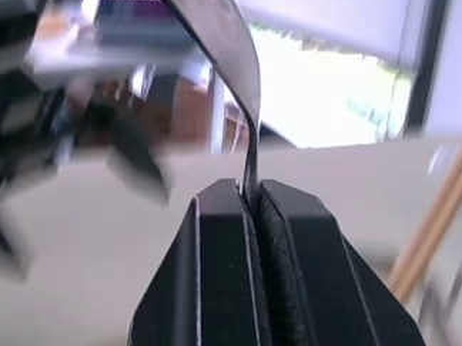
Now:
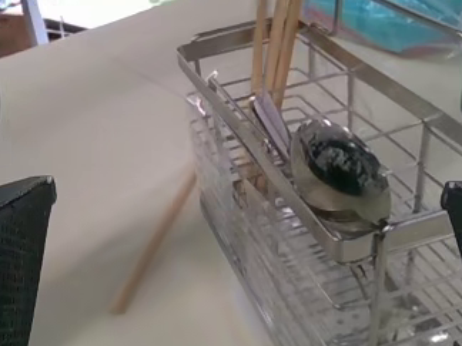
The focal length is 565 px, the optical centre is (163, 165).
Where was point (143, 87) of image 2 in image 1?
hidden
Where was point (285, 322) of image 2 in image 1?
out of view
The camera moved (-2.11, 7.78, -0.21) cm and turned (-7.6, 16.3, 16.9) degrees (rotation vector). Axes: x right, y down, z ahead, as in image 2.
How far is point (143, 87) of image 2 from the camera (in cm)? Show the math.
Match in image 1: hidden, so can't triangulate
Depth: about 62.8 cm
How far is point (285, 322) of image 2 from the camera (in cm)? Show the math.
Match in image 1: out of view, so can't triangulate
Depth: about 32.3 cm
